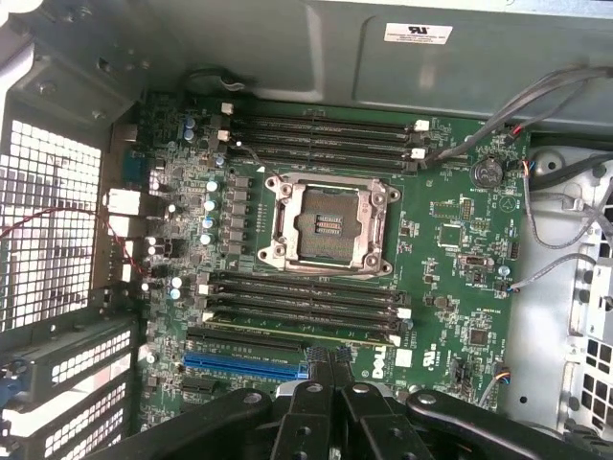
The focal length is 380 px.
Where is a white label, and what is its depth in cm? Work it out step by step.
Pixel: (422, 34)
Edges: (385, 32), (449, 35)
Span in the image = √((449 − 385)² + (35 − 32)²) = 64 px
Actual span ≈ 3.0 cm
Distance from the camera = focal length × actual span ÷ span in the image = 380 × 3.0 ÷ 64 = 17.8 cm
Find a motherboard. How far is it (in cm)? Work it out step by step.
Pixel: (305, 230)
Edges: (143, 260), (511, 282)
Span in the image = √((511 − 143)² + (282 − 260)²) = 369 px
Actual span ≈ 28.3 cm
Distance from the camera = focal length × actual span ÷ span in the image = 380 × 28.3 ÷ 369 = 29.1 cm
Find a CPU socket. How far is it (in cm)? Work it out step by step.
Pixel: (329, 220)
Edges: (273, 221), (383, 229)
Span in the image = √((383 − 273)² + (229 − 221)²) = 110 px
Actual span ≈ 8.3 cm
Distance from the camera = focal length × actual span ÷ span in the image = 380 × 8.3 ÷ 110 = 28.7 cm
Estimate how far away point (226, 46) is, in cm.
22.3
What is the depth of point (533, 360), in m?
0.294
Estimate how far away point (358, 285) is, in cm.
28.9
